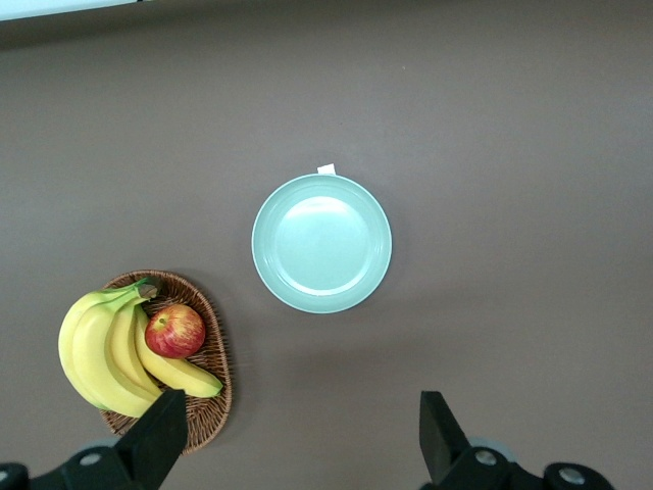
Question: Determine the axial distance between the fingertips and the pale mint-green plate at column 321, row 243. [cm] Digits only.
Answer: 41.7

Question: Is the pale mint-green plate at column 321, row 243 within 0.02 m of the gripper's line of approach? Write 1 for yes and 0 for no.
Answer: 0

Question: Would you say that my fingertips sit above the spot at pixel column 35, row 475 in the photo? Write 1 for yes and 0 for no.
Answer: 1

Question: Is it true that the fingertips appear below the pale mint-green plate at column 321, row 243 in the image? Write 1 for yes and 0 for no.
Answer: 1

